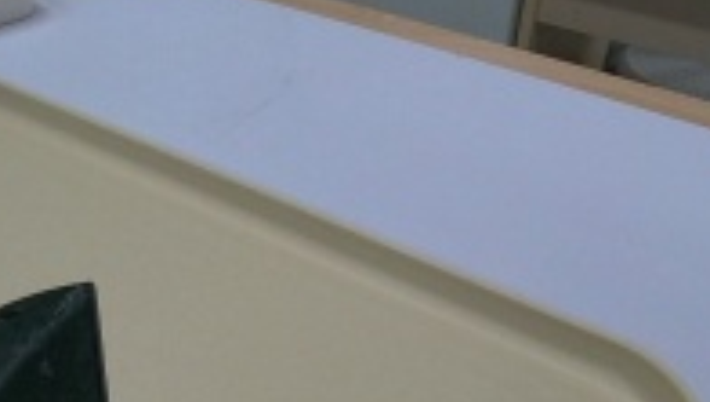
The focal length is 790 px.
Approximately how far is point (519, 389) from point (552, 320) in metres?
0.026

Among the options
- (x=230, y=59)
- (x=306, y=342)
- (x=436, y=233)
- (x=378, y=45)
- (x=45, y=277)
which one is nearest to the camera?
(x=306, y=342)

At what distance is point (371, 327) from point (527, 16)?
135.6 centimetres

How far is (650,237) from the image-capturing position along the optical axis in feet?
0.987

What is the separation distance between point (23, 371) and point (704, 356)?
0.728 feet

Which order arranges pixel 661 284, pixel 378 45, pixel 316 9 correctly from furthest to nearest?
pixel 316 9
pixel 378 45
pixel 661 284

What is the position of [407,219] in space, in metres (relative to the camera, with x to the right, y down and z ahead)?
(0.020, 0.007, 0.302)

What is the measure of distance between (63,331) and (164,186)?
0.228 metres

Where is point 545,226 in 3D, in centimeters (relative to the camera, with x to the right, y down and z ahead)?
(7.3, 1.0, 30.3)

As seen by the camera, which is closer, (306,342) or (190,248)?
(306,342)

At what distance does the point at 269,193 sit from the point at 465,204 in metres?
0.079

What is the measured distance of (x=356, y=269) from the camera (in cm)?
26.5

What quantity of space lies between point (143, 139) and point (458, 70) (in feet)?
0.635

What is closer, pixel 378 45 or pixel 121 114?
pixel 121 114

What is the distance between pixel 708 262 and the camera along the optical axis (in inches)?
11.35

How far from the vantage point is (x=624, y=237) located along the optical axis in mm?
300

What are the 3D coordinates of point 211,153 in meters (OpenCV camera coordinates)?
(-0.061, -0.019, 0.339)

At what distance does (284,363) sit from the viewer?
0.736 feet

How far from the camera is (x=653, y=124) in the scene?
393 mm

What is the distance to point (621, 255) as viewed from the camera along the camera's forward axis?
0.289 m

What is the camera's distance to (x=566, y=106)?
1.335 feet

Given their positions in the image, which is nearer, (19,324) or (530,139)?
(19,324)

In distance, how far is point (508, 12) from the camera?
150.3 cm
